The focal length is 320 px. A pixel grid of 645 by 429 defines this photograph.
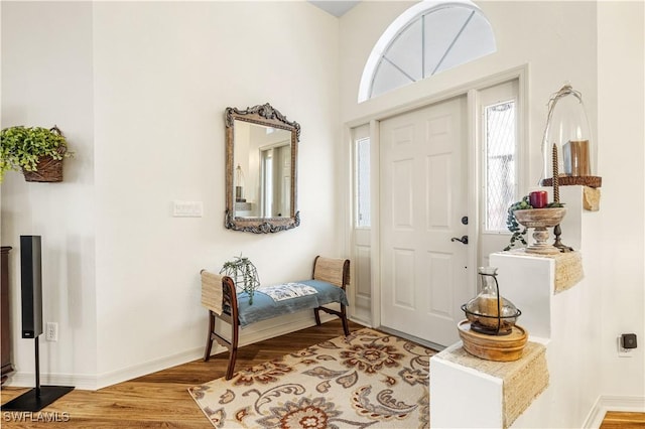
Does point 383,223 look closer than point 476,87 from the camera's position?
No

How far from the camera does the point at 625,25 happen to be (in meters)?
1.83

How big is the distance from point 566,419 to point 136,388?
2.37 metres

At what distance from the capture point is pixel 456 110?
2512 millimetres

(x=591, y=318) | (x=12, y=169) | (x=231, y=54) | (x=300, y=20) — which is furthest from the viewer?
(x=300, y=20)

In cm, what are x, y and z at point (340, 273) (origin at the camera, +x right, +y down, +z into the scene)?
(16, 52, 285)

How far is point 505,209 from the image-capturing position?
2.28 meters

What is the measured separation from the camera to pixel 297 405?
1.85 m

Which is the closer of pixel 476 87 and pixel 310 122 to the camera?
pixel 476 87

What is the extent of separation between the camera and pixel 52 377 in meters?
2.11

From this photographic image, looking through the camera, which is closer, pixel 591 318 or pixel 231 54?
pixel 591 318

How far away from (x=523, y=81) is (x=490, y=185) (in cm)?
71

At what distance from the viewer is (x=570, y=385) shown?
4.62 feet

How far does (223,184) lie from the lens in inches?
104

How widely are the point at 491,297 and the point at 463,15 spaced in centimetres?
242

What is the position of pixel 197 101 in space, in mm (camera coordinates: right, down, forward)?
(-970, -876, 2479)

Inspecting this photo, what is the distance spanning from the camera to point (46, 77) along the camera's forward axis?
2080 millimetres

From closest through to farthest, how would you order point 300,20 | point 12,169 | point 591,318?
1. point 591,318
2. point 12,169
3. point 300,20

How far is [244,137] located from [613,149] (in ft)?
8.18

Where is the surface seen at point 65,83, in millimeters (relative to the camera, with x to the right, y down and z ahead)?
(-1662, -849, 2070)

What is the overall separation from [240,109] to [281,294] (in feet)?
5.18

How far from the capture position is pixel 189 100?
2.44 meters

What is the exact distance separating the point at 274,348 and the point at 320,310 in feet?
2.31
